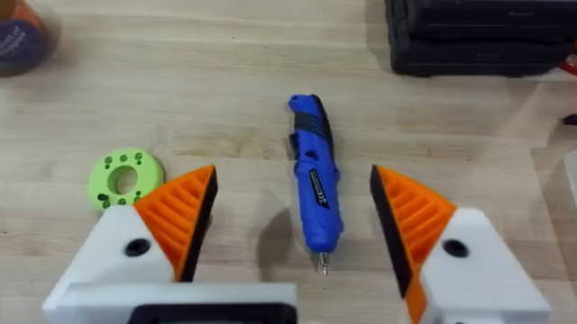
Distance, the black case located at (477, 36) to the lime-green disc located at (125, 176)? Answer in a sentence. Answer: It's about 48.4 centimeters.
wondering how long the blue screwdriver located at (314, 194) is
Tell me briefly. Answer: Estimated 21.1 centimeters.
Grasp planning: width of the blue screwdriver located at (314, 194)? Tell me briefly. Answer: Probably around 5.0 centimeters.
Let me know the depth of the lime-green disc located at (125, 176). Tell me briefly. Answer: Roughly 43.2 centimeters.
